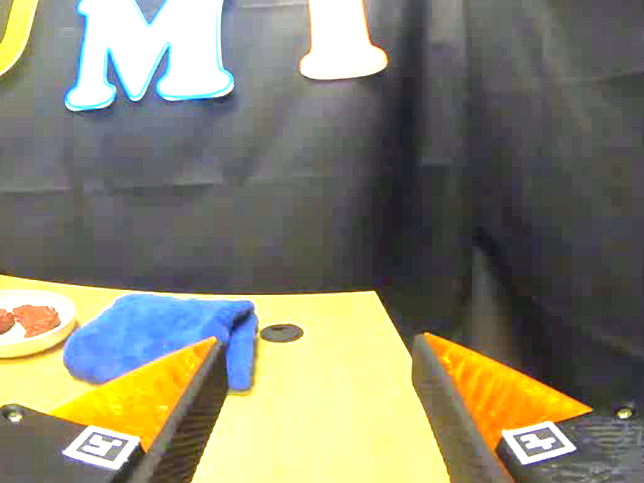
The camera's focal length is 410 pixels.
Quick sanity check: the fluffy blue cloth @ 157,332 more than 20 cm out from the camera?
Yes
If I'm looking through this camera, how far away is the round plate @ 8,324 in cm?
Approx. 43.4 cm
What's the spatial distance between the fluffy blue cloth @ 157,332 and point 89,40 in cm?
Approx. 69.5 cm
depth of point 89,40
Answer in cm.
Approx. 64.0 cm
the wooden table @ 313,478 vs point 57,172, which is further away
Point 57,172
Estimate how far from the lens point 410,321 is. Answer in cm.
Approx. 85.2 cm
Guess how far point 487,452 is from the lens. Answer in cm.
Approx. 7.6 cm
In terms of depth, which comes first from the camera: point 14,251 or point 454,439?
Point 454,439
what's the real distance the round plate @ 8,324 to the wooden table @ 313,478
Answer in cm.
Approx. 46.4 cm
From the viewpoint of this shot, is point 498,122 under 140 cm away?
Yes
